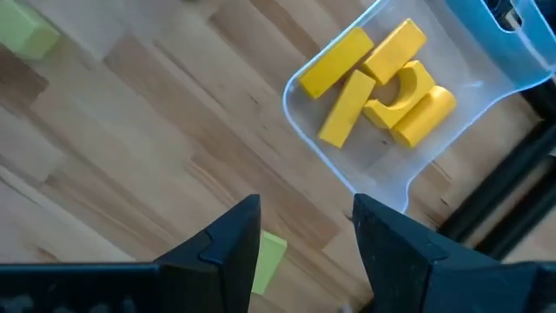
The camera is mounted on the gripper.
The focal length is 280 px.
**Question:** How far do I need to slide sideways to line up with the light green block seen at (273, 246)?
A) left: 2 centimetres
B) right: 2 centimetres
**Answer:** A) left: 2 centimetres

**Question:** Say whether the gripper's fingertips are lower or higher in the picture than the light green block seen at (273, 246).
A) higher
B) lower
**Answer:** A) higher

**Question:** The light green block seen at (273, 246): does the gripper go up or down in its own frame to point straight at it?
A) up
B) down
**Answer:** B) down

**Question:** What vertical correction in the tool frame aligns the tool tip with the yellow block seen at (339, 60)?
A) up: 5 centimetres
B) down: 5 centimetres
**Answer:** A) up: 5 centimetres

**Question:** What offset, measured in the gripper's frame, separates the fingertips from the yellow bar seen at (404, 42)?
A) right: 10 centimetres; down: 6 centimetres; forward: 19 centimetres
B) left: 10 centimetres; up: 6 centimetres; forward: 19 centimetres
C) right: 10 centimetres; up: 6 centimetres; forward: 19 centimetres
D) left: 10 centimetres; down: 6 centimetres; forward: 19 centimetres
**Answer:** C) right: 10 centimetres; up: 6 centimetres; forward: 19 centimetres

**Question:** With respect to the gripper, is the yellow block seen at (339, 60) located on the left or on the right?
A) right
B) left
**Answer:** A) right

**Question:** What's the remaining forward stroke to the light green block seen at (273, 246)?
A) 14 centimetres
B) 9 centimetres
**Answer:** A) 14 centimetres

